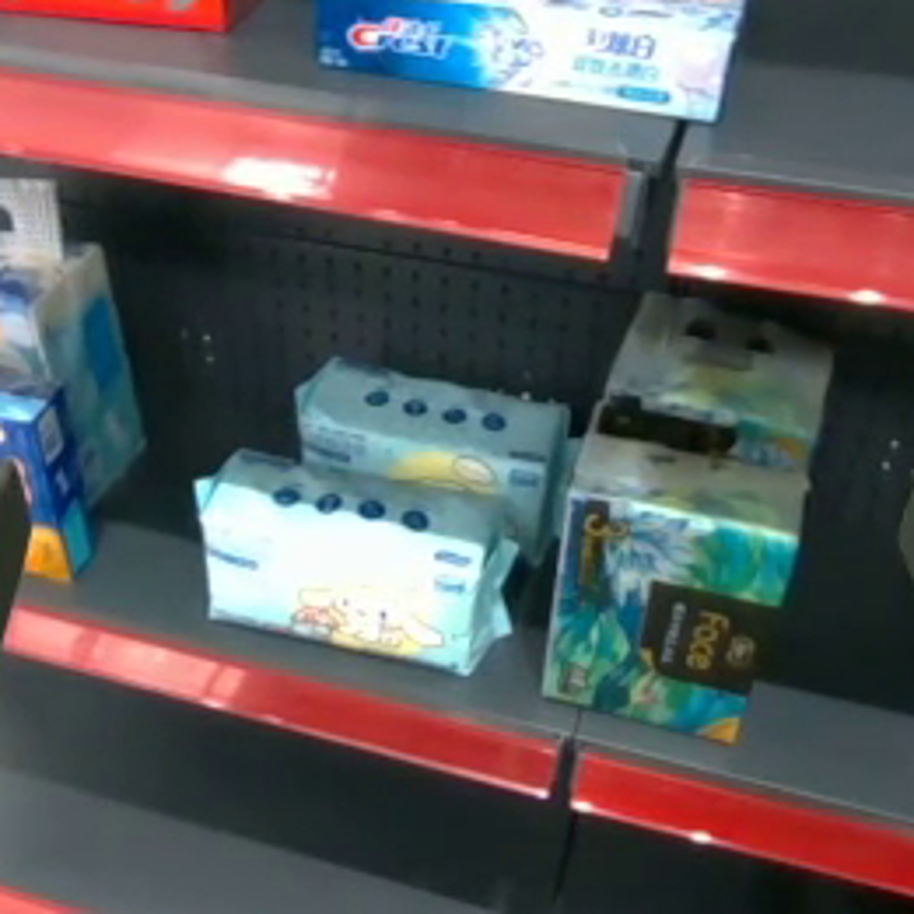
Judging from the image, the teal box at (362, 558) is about 20.9 centimetres long.
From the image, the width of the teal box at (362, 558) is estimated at 11.7 centimetres.
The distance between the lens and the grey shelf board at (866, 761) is 75.4 centimetres.
